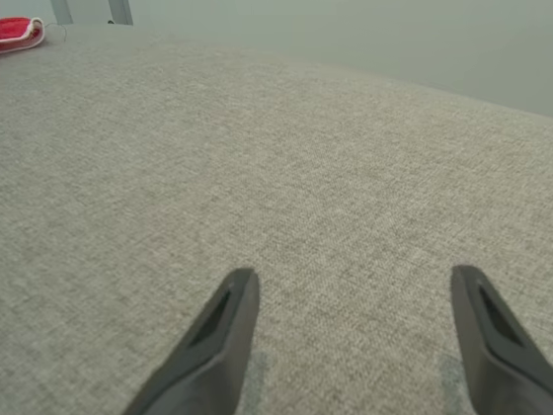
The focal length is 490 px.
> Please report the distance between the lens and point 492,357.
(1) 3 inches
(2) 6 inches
1
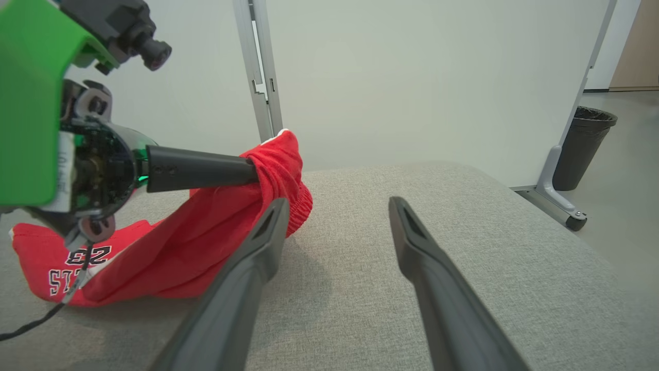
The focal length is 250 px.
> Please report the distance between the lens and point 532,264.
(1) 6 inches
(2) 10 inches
2
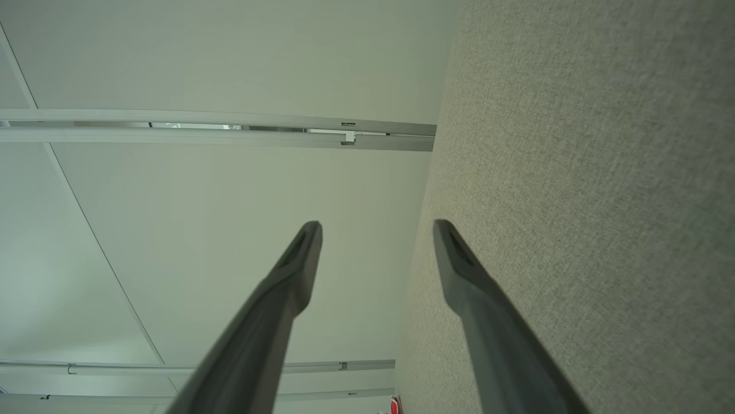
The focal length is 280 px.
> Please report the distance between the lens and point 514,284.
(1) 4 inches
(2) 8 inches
2
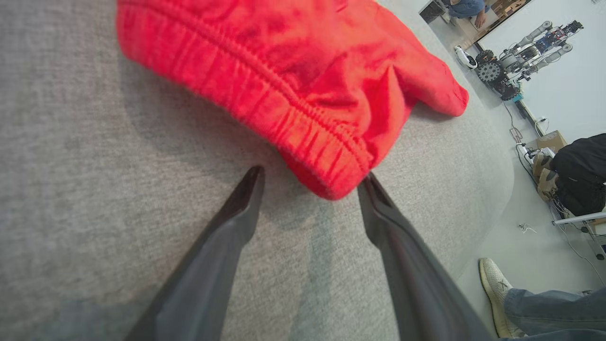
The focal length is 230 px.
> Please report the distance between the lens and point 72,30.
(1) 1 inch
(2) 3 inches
2
